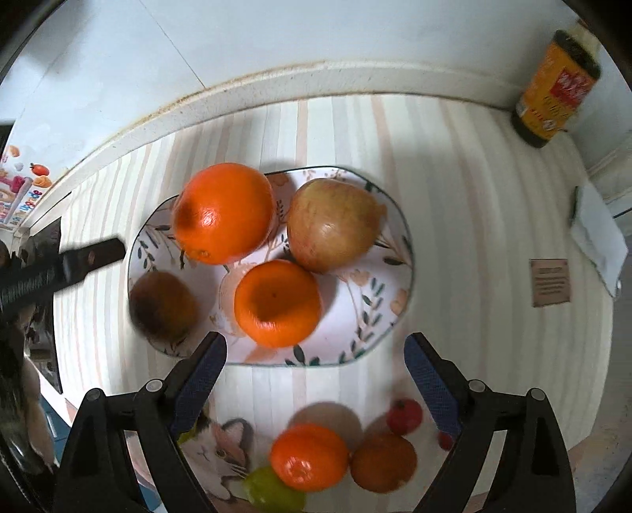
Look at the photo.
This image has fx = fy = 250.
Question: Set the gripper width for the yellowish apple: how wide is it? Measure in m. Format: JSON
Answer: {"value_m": 0.060}

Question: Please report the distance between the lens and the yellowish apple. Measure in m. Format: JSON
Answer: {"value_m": 0.143}

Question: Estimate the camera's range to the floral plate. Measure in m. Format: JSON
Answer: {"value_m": 0.187}

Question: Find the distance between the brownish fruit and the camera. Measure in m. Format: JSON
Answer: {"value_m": 0.132}

